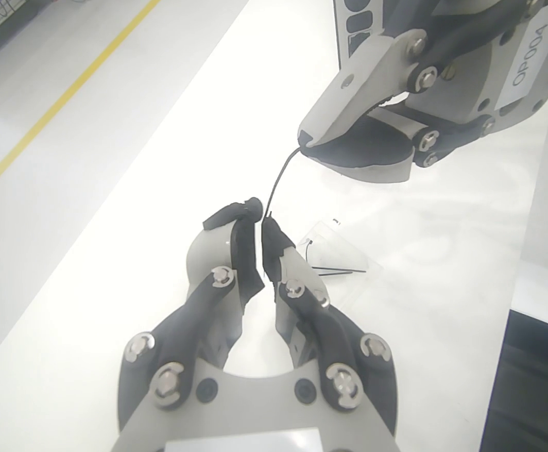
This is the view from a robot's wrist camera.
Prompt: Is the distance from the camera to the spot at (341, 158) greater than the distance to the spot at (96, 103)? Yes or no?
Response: no

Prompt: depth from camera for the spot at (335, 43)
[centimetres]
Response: roughly 46.8 centimeters

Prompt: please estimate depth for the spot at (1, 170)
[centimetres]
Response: roughly 144.6 centimeters

